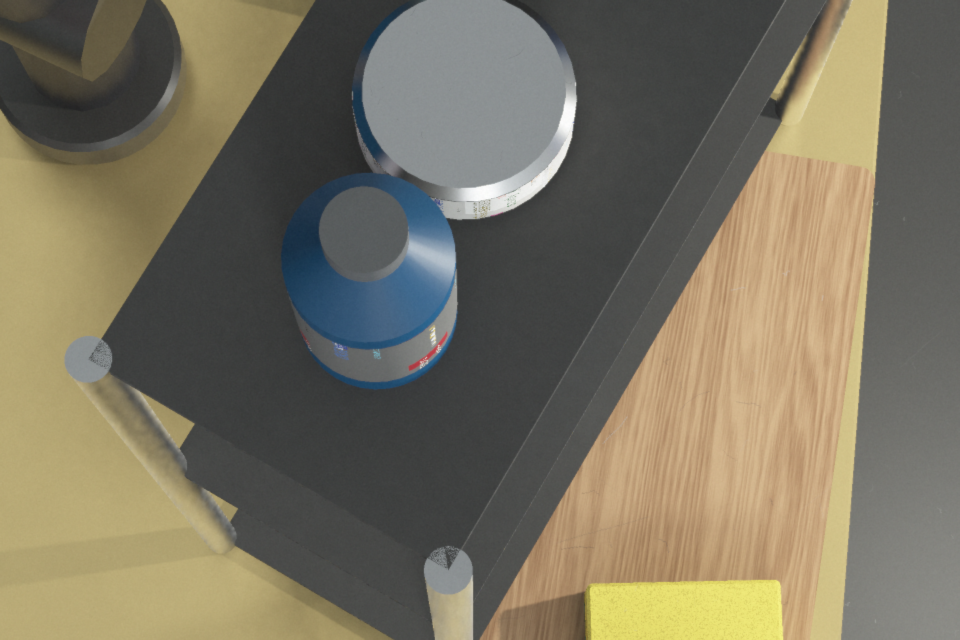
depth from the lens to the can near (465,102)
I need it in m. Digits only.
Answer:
0.95
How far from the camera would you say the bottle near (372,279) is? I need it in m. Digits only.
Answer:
0.85
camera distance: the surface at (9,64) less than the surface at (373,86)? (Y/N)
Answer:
N
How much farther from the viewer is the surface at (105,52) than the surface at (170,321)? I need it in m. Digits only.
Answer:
0.40
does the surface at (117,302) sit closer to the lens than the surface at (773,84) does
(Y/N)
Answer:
N
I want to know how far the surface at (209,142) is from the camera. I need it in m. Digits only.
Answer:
1.53
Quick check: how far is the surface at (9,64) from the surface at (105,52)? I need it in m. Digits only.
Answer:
0.16
